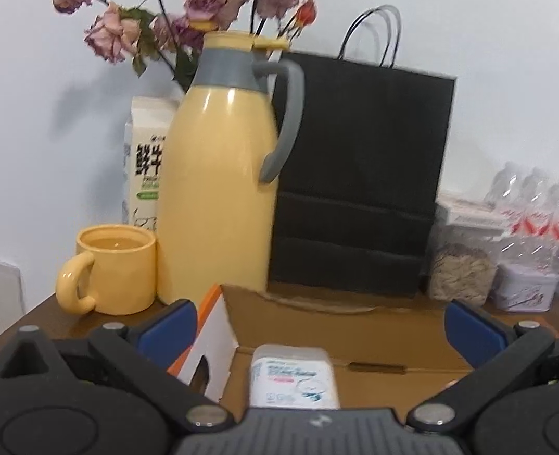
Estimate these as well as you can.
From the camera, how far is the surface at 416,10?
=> 55.4 centimetres
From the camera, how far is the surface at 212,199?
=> 40.2 centimetres
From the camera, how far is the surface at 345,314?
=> 35.3 centimetres
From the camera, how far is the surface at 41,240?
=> 73.8 centimetres
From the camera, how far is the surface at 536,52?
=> 54.2 centimetres
